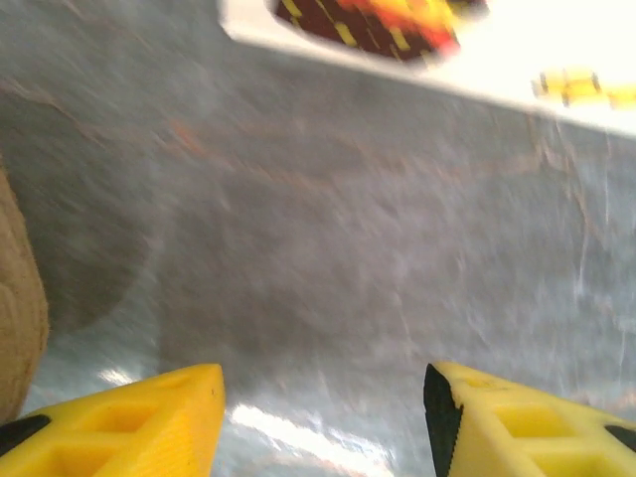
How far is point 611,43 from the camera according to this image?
96 mm

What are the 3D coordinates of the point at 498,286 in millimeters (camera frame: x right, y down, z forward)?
(66, 17, 139)

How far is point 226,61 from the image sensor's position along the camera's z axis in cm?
11.7

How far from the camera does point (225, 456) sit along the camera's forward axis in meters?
0.122

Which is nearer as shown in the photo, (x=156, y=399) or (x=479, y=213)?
(x=156, y=399)

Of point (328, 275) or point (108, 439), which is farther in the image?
point (328, 275)

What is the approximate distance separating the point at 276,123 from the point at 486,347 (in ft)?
0.348

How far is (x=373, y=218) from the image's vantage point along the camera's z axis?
12.9 centimetres

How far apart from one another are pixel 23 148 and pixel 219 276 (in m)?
0.064

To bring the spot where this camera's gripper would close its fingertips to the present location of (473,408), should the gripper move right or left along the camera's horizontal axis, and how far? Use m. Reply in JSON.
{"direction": "right", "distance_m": 0.027}

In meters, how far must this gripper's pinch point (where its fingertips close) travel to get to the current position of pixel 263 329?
0.034

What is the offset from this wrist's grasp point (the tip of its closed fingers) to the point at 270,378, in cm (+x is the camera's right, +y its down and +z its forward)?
(-1.5, 0.9, 3.0)

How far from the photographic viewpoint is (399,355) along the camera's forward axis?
0.133m

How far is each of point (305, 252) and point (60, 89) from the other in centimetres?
8.4

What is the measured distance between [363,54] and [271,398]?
0.111 metres

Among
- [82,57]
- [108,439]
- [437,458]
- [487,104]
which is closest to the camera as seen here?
[108,439]

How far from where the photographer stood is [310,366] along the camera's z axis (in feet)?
0.414

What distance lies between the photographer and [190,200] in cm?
11.7

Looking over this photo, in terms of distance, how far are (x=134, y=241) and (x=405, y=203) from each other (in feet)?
0.282

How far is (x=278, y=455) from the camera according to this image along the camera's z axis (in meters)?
0.125

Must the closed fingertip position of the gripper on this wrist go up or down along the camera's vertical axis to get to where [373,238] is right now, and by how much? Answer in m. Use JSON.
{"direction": "up", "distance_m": 0.035}

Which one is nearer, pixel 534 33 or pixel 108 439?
pixel 108 439

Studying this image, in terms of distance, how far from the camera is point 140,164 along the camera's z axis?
4.47 inches

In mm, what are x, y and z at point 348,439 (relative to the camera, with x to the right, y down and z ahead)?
(12, 67, 130)

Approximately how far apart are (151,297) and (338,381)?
0.065 m

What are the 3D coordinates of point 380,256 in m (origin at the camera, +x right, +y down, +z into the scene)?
(0.022, 0.006, 0.130)

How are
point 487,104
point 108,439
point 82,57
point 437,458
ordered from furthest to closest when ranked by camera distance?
1. point 487,104
2. point 82,57
3. point 437,458
4. point 108,439
